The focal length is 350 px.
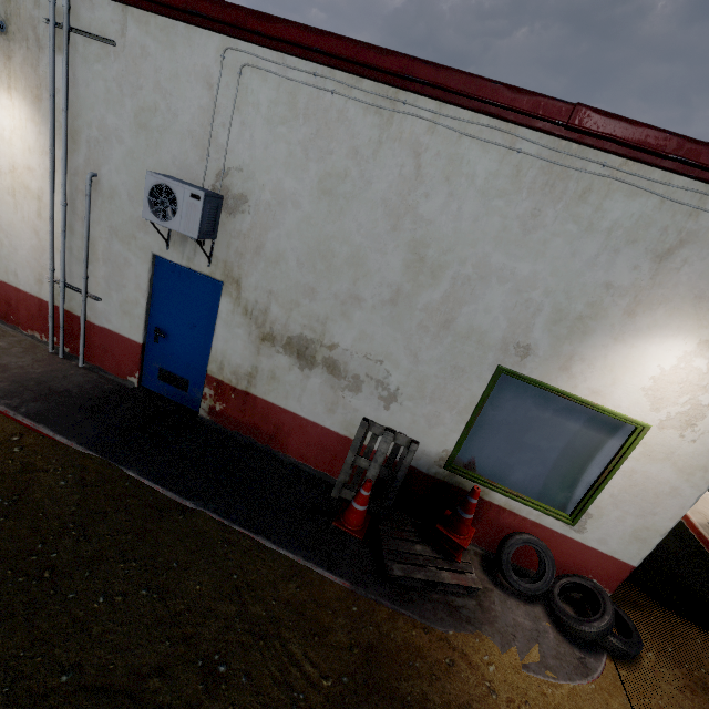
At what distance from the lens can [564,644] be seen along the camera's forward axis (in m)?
4.05

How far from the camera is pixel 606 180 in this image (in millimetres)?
3363

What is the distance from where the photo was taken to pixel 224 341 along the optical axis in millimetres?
4988

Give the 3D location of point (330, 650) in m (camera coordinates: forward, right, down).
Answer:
(3.25, -0.22, 2.72)

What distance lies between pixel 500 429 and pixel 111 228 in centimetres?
585

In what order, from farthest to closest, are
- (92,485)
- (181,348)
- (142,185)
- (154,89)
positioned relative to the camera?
(181,348), (142,185), (154,89), (92,485)

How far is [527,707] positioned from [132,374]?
20.9 feet

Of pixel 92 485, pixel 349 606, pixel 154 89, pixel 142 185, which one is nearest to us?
pixel 349 606

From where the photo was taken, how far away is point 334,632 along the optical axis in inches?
134

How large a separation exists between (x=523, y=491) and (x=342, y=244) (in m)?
3.86

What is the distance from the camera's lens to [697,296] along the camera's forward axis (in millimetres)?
3453

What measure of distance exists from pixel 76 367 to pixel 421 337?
540cm

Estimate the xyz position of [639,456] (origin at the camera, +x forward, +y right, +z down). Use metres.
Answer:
(4.03, 3.24, 1.17)

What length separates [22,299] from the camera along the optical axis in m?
5.73

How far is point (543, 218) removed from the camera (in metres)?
3.59

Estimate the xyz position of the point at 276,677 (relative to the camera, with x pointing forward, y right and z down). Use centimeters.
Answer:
(293, -65, 267)

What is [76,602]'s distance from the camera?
296 cm

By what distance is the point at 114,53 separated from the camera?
4.19 metres

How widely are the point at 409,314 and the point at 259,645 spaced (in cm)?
355

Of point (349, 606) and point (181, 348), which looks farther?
point (181, 348)

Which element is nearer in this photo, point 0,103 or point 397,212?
point 397,212

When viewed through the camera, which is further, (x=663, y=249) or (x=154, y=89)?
(x=154, y=89)

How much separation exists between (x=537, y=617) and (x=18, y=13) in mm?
9667
